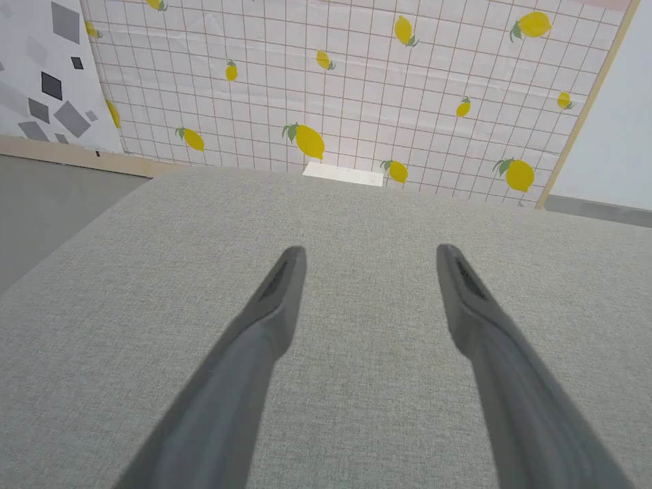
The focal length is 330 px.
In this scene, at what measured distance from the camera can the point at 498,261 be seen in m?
0.310

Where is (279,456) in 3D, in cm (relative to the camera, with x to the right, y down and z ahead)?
(-2.5, 11.5, 18.4)

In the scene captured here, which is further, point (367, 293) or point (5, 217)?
point (5, 217)

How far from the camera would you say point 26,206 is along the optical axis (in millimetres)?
1015

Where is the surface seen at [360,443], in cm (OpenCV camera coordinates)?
(1.9, 11.3, 18.7)

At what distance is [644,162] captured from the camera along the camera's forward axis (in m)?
0.942

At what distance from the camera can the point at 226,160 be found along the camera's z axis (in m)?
1.021

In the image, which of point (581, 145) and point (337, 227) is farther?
point (581, 145)

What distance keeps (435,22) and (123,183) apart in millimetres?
1034

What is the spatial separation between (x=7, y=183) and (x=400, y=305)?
4.492 ft

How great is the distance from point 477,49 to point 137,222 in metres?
0.779

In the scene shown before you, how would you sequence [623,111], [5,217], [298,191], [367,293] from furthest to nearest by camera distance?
[5,217] > [623,111] > [298,191] > [367,293]

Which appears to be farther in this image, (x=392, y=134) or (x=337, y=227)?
(x=392, y=134)

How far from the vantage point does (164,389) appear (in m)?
0.212

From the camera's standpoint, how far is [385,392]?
0.684ft

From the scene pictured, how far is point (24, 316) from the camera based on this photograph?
0.261 metres

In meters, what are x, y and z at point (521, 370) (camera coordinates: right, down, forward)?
(0.039, 0.025, 0.062)

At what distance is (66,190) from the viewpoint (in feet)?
3.526

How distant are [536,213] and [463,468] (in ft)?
1.133

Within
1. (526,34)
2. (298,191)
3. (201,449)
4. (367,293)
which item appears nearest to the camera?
(201,449)

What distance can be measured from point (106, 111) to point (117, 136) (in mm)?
78

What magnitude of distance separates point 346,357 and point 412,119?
764mm

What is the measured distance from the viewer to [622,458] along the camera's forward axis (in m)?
0.175
